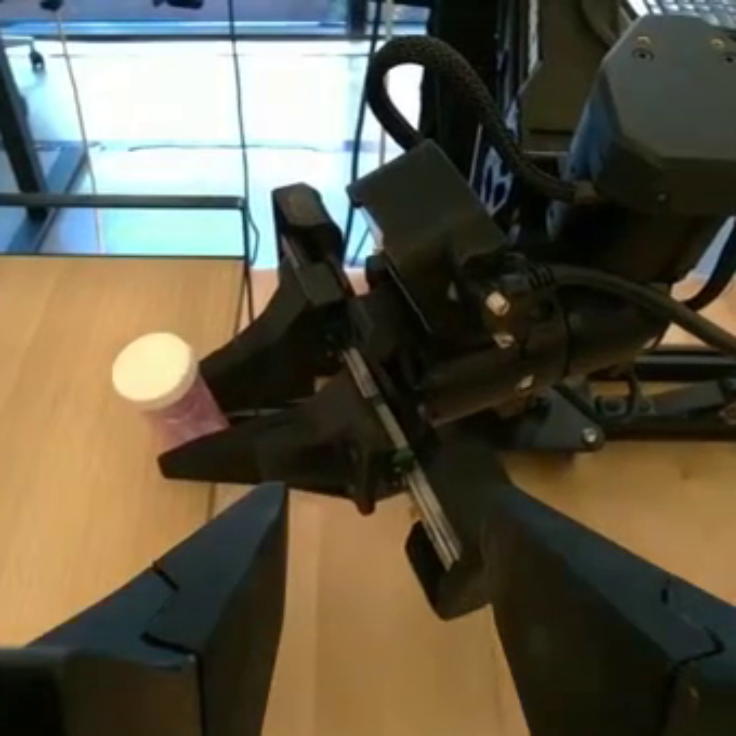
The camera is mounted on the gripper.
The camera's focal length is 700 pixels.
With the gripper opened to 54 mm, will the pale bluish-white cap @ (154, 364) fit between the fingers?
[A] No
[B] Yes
[B] Yes
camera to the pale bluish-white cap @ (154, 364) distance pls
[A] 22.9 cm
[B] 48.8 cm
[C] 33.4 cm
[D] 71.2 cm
[A] 22.9 cm
